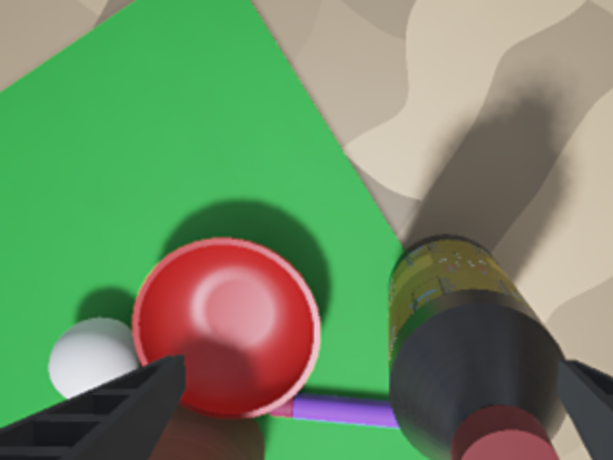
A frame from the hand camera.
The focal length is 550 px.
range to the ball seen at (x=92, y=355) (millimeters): 303
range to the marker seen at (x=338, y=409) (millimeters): 320
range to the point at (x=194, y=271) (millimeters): 319
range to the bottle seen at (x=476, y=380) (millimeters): 173
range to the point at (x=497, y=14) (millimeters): 277
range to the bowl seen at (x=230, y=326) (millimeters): 329
